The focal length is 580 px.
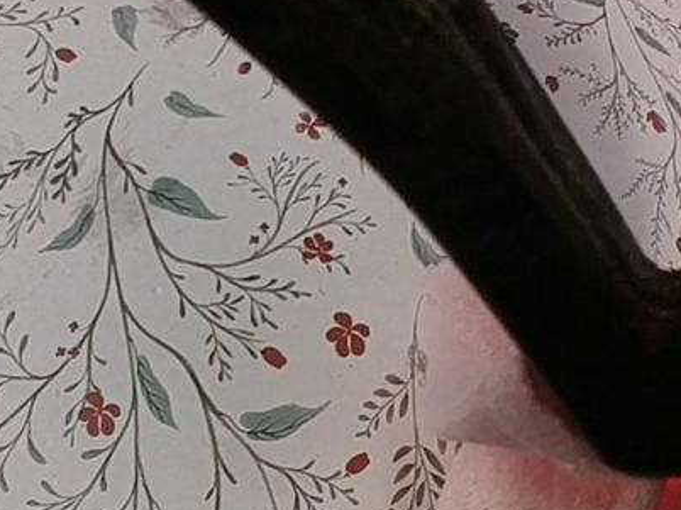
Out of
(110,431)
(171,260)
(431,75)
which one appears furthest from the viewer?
(171,260)

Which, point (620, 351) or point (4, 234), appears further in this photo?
point (4, 234)

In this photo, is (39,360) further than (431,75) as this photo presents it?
Yes

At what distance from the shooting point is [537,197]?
4.0cm

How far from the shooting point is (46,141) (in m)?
0.218

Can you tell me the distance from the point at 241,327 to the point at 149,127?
0.310 ft

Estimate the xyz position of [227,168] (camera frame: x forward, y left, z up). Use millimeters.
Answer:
(230, 46, 35)

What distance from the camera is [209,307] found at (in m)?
0.207

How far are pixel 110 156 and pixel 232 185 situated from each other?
0.172 ft

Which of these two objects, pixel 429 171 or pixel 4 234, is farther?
pixel 4 234

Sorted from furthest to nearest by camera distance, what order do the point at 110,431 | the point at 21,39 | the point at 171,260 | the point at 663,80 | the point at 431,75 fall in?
the point at 663,80 → the point at 21,39 → the point at 171,260 → the point at 110,431 → the point at 431,75

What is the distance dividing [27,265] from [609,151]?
0.924 feet

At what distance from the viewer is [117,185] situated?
0.714 feet

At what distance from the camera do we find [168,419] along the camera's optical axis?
18.9 centimetres

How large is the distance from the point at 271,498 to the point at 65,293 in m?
0.107

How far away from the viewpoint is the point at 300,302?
215 millimetres

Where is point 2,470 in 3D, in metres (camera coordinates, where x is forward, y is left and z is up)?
(0.168, 0.119, -0.074)

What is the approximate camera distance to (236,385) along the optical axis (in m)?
0.199

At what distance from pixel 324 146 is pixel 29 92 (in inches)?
5.30

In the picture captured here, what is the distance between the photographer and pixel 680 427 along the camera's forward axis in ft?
0.134

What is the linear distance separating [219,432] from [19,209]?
0.390 feet

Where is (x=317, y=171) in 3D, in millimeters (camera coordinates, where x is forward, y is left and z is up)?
(238, 9, 34)

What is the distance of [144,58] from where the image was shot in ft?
0.798
